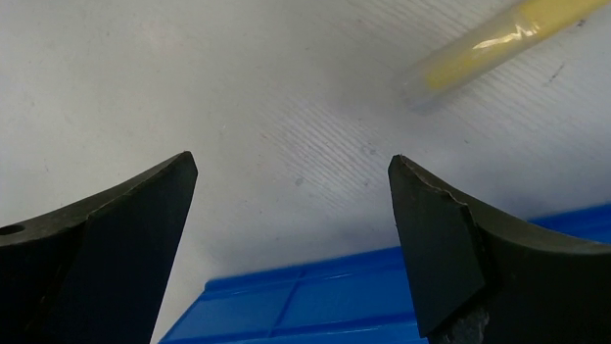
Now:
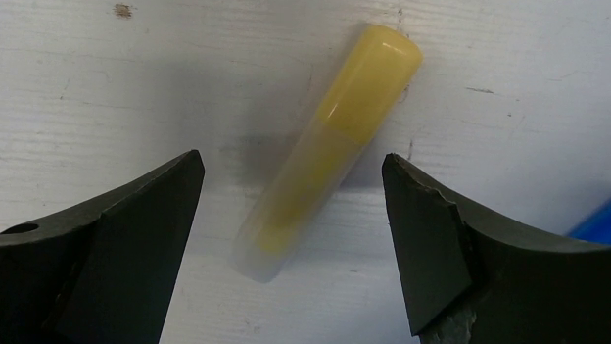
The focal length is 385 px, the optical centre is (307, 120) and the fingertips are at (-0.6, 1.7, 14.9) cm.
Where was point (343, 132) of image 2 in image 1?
[531, 21]
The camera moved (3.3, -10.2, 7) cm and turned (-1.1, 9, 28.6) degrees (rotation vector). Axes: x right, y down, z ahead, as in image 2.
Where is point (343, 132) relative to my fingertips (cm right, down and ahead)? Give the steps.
Same point in image 1: (531, 21)
Lens distortion: small
Corrected for the turn = (531, 21) rotated by (1.1, -9, -28.6) degrees = (390, -56)
Parallax in y = -56 - 132 = -188 px
Pixels from centre = -56 - 120 = -176 px
Depth = (focal length · move down - pixels from centre · move ahead) / parallax = (385 · (-10.2) - (-176) · 7) / (-188) = (-3927 - (-1232)) / (-188) = -2695 / (-188) = 14.3 cm
Right of the camera = (x - centre x) · depth / focal length = (343 - 307) · 14.3 / 385 = 1.3 cm
Down from the camera = (y - centre y) · depth / focal length = (132 - 120) · 14.3 / 385 = 0.4 cm
From the fingertips = (right, down, depth) - fingertips = (1.3, 0.4, 14.3) - (-0.6, 1.7, 14.9) = (1.9, -1.3, -0.6) cm
Would closing now pinch that exact spot? maybe
